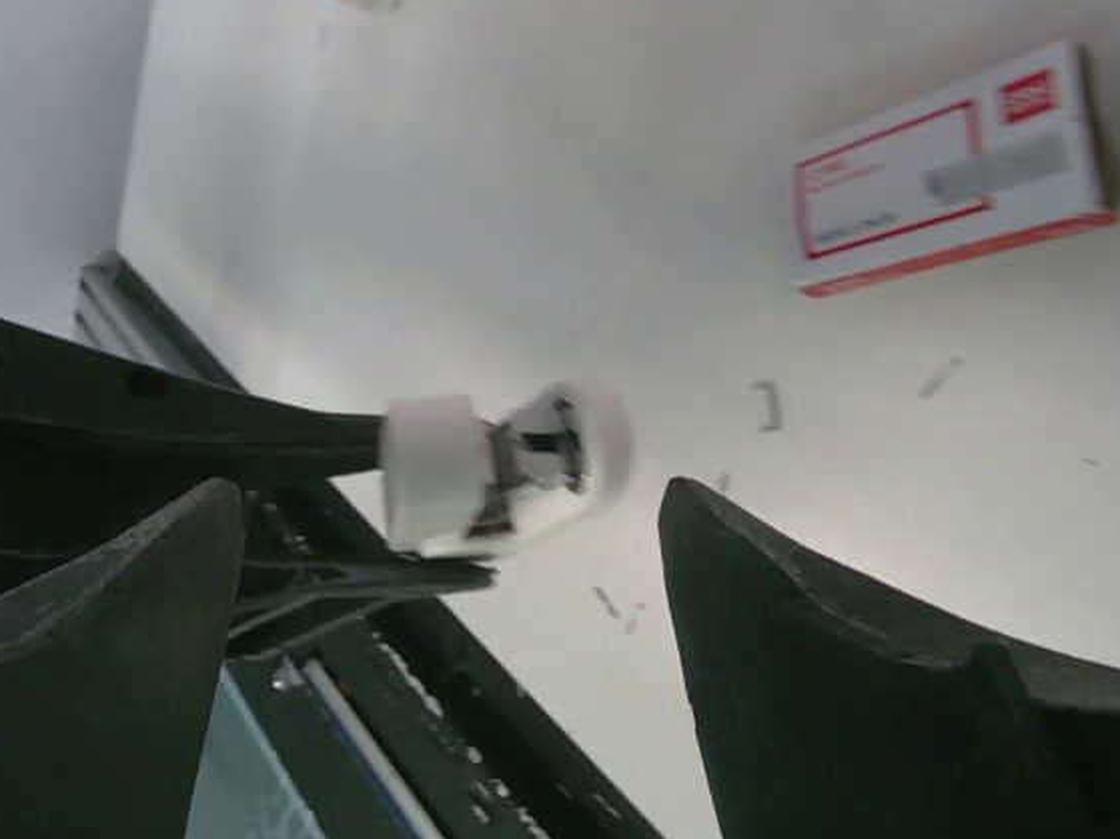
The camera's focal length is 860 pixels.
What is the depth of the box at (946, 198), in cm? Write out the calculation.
True size ≈ 3.9 cm
Edges: (921, 98), (962, 261)
Apparent size = √((962 - 921)² + (261 - 98)²) = 168 px
Depth = focal length · true size / apparent size = 860 · 3.9 / 168 = 20.0 cm
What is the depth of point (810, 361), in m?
0.232
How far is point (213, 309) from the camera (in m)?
0.534
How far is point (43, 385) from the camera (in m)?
0.175
